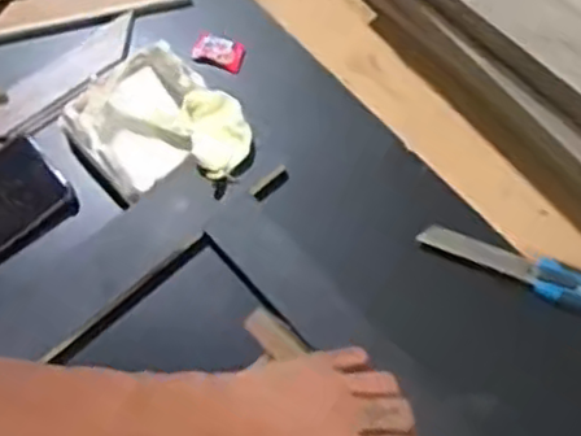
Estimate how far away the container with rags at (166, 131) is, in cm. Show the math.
Opposite edges: (124, 58), (226, 179)
True span ~ 13.2 cm
Apparent span = sqrt((226 - 124)**2 + (179 - 58)**2) = 158 px
Focal length ~ 840 px
Depth = focal length * true span / apparent span = 840 * 13.2 / 158 = 70.2 cm
